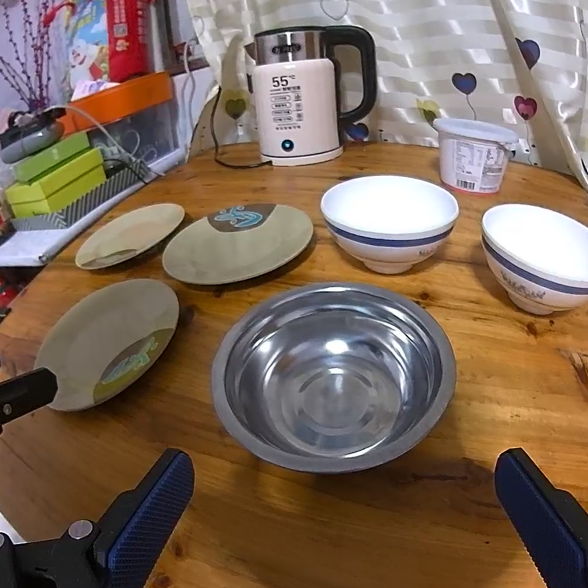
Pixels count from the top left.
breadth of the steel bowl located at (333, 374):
12.9 cm.
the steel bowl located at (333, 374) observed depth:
22.9 cm.
